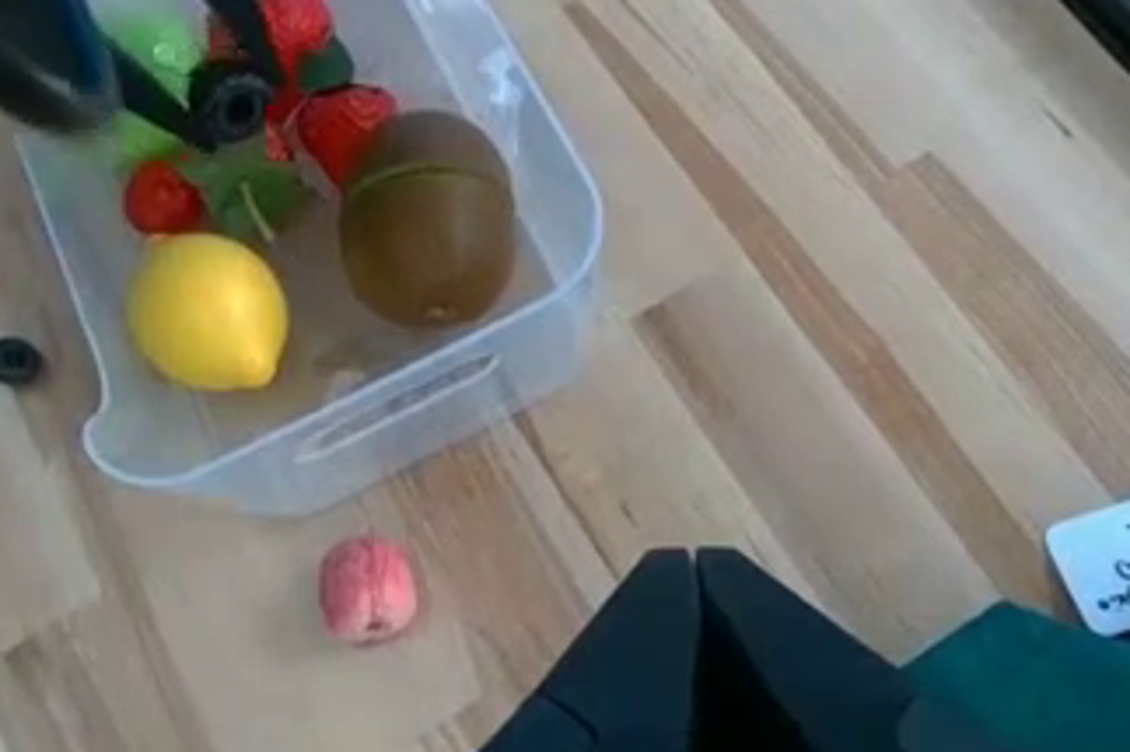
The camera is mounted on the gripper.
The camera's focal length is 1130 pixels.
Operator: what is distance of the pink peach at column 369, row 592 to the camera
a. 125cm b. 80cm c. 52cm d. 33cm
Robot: d
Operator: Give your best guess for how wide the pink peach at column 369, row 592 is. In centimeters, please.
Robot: 3cm
